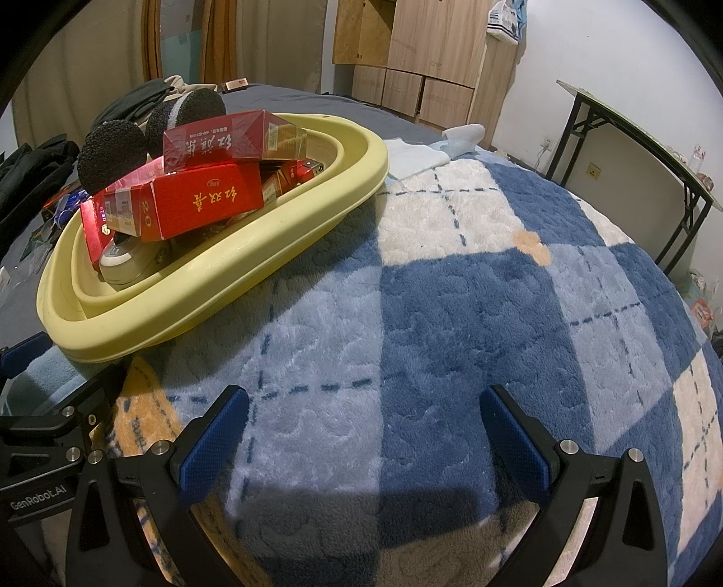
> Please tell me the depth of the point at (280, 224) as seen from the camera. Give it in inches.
Approx. 4.4in
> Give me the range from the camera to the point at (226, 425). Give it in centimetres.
Approx. 8.5cm
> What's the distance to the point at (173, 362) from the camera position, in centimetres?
Approx. 11.0cm
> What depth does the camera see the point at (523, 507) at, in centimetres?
Approx. 7.8cm
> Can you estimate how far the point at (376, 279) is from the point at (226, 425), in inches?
Approx. 3.9in
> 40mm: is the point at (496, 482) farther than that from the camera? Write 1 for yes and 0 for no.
1
